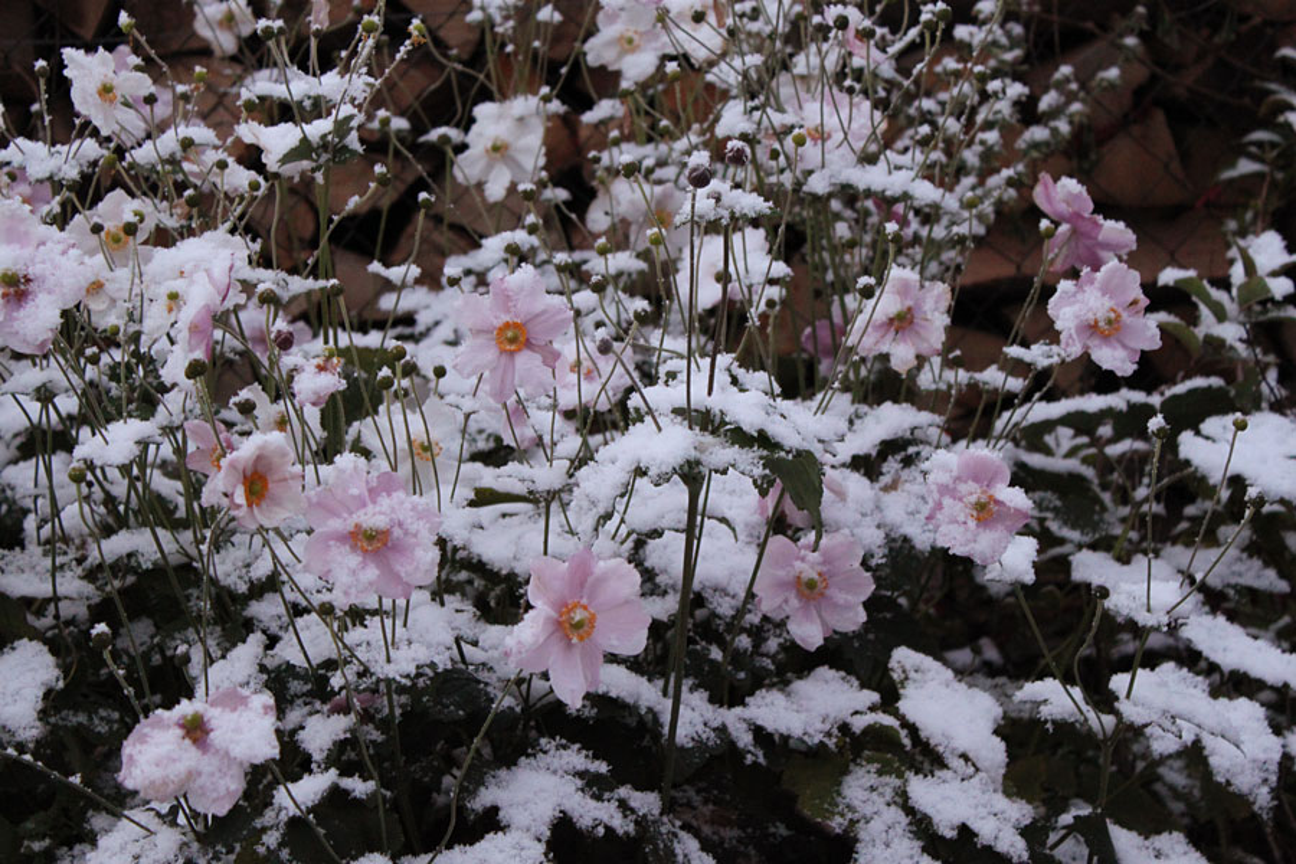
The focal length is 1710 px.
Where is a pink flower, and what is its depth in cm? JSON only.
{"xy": [200, 749], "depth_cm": 60.1}
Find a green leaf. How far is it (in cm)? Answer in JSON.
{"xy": [801, 483], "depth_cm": 63.9}
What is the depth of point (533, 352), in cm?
70.9
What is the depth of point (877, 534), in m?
0.79
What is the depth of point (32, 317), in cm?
66.7
